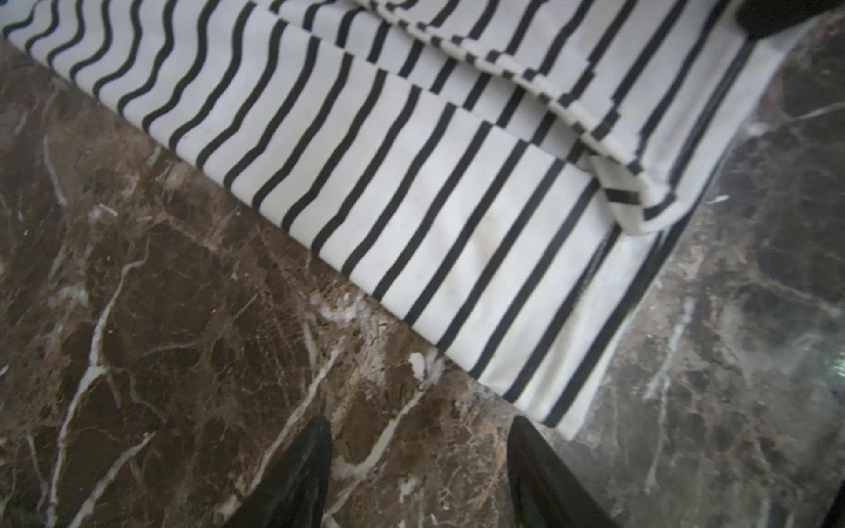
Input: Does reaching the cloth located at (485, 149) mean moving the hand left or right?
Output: right
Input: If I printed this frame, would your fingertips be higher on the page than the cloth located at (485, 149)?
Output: no
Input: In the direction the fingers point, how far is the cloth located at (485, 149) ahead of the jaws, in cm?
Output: 8.7cm
